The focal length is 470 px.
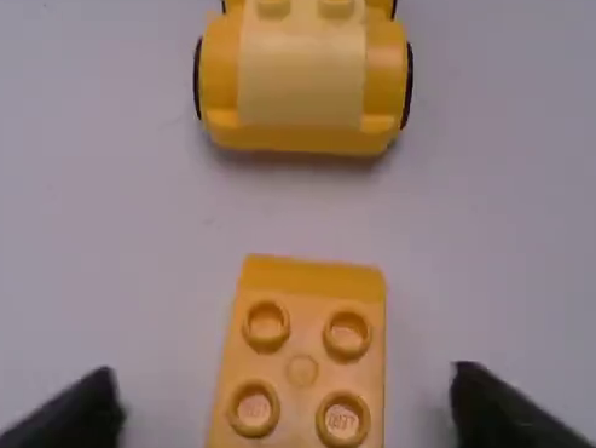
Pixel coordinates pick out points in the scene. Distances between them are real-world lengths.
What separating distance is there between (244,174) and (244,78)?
1.20 inches

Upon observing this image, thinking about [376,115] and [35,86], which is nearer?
[376,115]

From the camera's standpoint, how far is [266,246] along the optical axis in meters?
0.13

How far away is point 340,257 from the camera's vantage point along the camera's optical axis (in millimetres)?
128

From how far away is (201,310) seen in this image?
11.9 centimetres

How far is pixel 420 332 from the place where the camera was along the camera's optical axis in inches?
4.61

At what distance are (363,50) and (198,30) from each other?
0.09m

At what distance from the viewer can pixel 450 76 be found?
166 mm

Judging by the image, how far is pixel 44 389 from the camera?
10.9cm

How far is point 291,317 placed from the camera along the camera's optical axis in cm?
9.3

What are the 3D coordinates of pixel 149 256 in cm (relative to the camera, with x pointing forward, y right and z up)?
(12.7, -4.0, -0.9)

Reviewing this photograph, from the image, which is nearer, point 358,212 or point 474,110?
point 358,212

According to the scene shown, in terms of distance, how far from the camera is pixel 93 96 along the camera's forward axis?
0.524 ft

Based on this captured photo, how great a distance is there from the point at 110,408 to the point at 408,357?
2.64 inches

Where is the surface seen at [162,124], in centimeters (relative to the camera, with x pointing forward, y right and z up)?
(15.3, -4.4, 3.3)

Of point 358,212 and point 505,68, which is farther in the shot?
point 505,68

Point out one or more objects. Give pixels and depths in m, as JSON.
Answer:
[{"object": "block", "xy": [301, 373], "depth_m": 0.087}]

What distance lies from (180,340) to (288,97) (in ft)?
0.22
